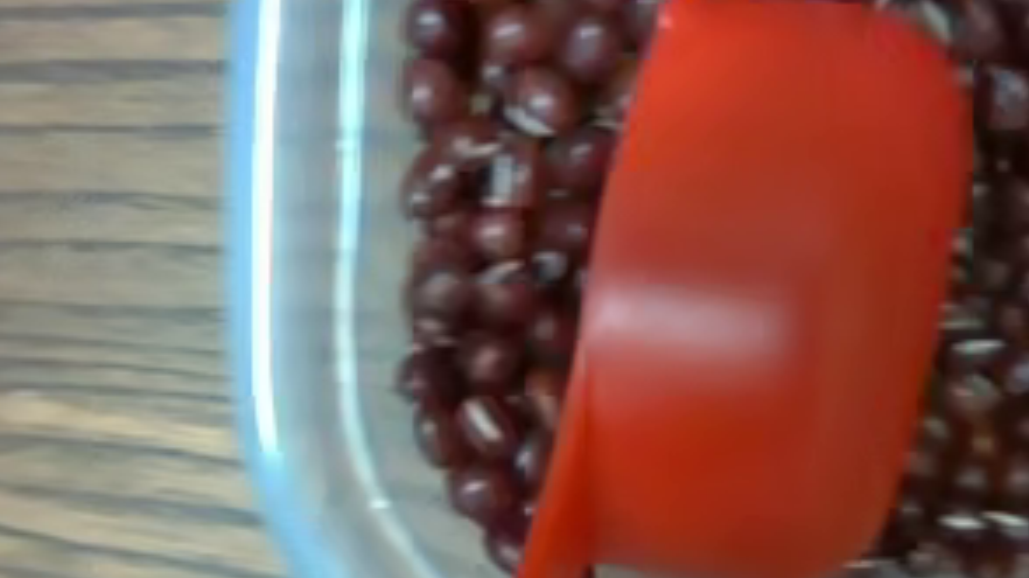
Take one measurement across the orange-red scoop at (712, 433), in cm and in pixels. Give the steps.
Actual size ≈ 3.2 cm
Edge pixels: (567, 399), (897, 477)
Size in the image = sqrt((897 - 567)^2 + (477 - 399)^2) = 339 px
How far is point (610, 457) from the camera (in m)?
0.10
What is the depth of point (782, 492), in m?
0.10
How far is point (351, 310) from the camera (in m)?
0.17
